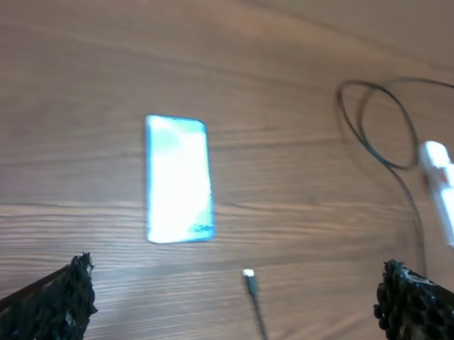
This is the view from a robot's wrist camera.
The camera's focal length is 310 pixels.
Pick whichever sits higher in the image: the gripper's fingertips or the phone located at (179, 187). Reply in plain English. In the image, the phone located at (179, 187) appears higher than the gripper's fingertips.
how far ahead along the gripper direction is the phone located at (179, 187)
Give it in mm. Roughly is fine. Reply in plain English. Something like 255 millimeters.
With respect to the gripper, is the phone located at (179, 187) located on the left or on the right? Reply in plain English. Left for the phone located at (179, 187).
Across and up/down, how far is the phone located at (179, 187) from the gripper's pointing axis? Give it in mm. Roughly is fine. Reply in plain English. Shift 74 millimeters left and 110 millimeters down.
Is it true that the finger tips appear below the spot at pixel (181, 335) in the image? No.
